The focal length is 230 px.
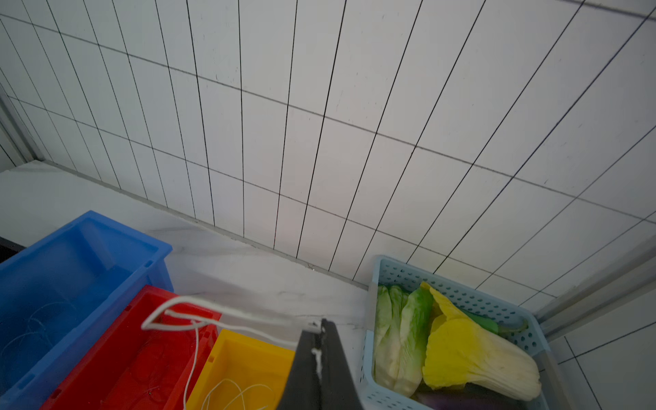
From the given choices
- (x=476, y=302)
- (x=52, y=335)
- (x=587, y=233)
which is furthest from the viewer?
(x=476, y=302)

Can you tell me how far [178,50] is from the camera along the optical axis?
34.7 cm

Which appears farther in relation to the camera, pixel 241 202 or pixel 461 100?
pixel 241 202

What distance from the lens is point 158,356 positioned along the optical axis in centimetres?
33.6

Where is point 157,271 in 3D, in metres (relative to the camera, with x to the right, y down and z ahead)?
(-0.234, 0.090, 0.333)

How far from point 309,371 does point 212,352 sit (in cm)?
28.5

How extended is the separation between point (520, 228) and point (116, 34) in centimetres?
67.6

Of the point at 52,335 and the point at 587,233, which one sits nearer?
the point at 587,233

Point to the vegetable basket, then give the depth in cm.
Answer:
[390,269], 44.2 cm

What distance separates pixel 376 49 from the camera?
0.884 ft

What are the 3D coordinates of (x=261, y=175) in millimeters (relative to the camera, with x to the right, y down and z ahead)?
(-107, -52, 431)

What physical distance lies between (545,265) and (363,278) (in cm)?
29.7

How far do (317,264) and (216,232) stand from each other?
251mm

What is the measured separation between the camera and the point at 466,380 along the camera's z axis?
1.095 feet

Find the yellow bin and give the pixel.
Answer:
[248,354]

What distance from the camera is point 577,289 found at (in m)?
0.35

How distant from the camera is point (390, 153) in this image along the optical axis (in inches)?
13.08

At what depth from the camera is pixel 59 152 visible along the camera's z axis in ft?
1.91

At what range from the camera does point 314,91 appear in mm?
319
